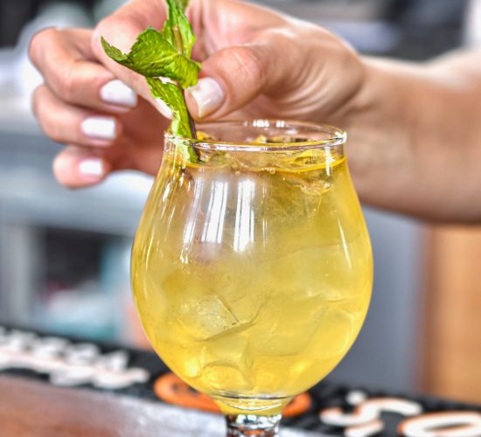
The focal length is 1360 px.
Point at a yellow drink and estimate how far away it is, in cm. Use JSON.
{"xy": [253, 273], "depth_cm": 49.8}
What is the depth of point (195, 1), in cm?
68.0
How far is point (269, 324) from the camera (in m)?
0.500
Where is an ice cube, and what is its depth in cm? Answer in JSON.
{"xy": [205, 317], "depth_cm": 50.3}
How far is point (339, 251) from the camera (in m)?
0.512
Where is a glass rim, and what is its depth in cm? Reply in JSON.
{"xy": [269, 147], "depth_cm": 49.7}
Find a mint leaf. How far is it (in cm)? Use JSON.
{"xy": [156, 58], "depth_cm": 49.4}
